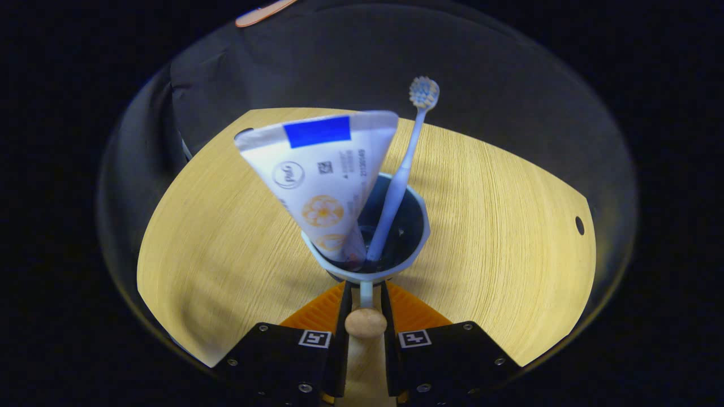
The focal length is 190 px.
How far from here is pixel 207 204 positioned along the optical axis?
266 millimetres

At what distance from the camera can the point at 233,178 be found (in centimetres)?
29.4

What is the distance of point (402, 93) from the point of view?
26.5cm

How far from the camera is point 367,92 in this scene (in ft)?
0.94

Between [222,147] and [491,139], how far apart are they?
655mm

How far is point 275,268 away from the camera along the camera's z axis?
0.20 m

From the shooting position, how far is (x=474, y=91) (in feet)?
0.63

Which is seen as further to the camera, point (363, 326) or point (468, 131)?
point (468, 131)

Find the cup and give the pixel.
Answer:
(421, 226)

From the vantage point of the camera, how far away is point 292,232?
23.2cm

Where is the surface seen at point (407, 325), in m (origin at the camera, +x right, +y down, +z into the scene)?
(0.022, 0.067, 0.072)

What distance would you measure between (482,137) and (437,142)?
10.0cm

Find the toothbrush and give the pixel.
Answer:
(401, 175)

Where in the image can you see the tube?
(325, 181)

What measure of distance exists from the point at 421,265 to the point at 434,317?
0.412ft

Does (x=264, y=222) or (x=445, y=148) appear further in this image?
(x=445, y=148)

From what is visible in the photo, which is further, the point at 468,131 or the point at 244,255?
the point at 468,131

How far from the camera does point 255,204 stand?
25.9cm

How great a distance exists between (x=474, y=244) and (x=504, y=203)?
0.11 meters

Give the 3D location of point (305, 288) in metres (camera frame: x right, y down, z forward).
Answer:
(-0.069, 0.109, 0.190)
